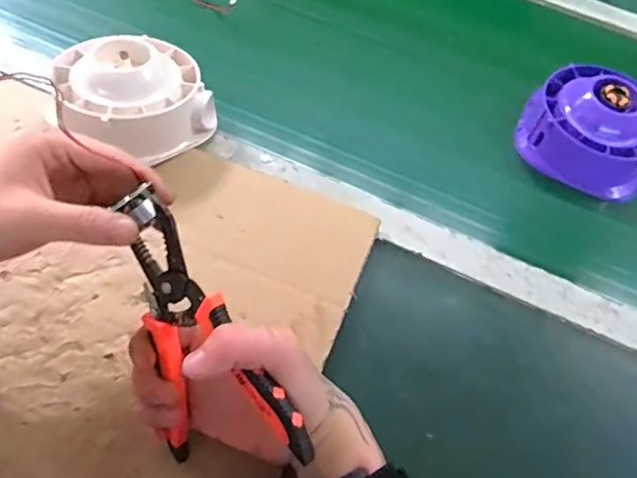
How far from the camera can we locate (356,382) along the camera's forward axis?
16.41 inches

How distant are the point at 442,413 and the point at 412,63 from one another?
0.411 m

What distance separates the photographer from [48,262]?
44.1cm

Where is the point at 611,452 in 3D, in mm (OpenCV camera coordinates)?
(216, 157, 403)

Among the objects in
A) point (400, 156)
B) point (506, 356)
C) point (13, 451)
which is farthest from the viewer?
point (400, 156)

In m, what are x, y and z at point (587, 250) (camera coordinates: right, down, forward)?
(0.255, 0.011, 0.514)

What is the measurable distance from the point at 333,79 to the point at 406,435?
0.401 meters

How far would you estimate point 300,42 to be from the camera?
2.135ft

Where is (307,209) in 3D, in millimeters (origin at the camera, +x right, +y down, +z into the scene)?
(-10, -26, 486)

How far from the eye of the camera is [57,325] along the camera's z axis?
0.415m

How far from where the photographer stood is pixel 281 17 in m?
0.669

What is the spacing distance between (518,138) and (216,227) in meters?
0.333

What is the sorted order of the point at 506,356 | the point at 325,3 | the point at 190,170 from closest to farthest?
the point at 506,356 < the point at 190,170 < the point at 325,3

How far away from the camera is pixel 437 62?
63.7cm

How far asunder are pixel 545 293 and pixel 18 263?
439mm

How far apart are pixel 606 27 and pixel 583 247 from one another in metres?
0.338

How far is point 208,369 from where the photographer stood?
0.290 metres

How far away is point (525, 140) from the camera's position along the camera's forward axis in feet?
1.869

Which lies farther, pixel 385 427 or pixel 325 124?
pixel 325 124

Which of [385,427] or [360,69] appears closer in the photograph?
[385,427]

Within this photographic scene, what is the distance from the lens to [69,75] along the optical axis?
481 millimetres

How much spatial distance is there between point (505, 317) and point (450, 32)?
378 mm

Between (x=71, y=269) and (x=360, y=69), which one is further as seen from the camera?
(x=360, y=69)
